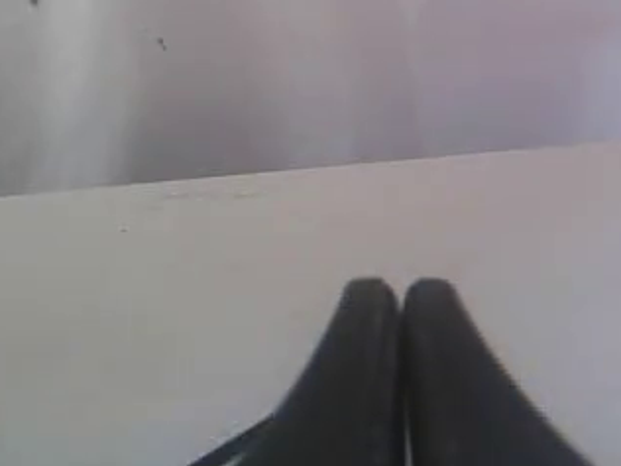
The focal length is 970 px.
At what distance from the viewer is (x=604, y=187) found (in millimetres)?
712

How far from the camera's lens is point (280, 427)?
8.8cm

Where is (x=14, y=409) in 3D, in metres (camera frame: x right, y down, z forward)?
(-0.176, 0.103, 0.621)

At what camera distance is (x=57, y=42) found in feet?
2.857

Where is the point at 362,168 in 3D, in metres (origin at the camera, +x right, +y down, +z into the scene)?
(0.043, -0.053, 0.795)

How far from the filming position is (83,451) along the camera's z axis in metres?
0.579

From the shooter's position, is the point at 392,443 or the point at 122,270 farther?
the point at 122,270

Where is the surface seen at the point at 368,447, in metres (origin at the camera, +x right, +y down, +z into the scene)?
(0.005, 0.018, 0.084)

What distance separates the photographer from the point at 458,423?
86 mm

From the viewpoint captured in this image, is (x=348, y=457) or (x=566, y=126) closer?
(x=348, y=457)

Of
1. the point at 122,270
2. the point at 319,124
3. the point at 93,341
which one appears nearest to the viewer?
the point at 93,341

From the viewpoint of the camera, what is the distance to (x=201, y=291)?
27.16 inches

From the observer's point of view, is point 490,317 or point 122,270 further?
point 122,270

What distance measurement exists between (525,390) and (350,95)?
38.2cm

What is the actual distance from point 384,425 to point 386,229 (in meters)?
0.628

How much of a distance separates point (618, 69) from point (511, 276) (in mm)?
272

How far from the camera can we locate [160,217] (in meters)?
0.783

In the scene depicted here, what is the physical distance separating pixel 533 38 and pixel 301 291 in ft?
1.043

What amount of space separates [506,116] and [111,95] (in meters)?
0.359

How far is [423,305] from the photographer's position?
110 millimetres

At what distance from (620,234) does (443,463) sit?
615 mm

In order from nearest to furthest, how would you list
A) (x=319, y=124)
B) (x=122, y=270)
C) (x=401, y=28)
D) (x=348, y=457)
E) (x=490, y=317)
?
(x=348, y=457)
(x=490, y=317)
(x=122, y=270)
(x=401, y=28)
(x=319, y=124)

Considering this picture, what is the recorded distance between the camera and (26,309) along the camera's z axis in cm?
70.7
